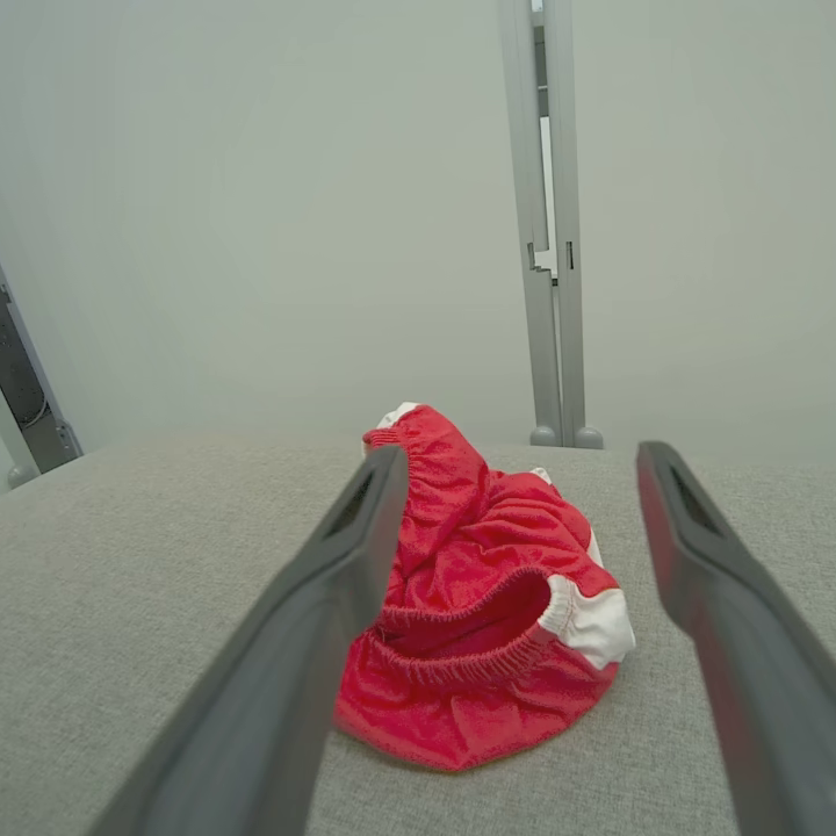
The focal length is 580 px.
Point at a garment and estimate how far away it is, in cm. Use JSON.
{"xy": [482, 663], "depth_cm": 23.3}
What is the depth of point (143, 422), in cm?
110.6
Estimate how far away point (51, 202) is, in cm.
95.4
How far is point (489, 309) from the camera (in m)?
0.804
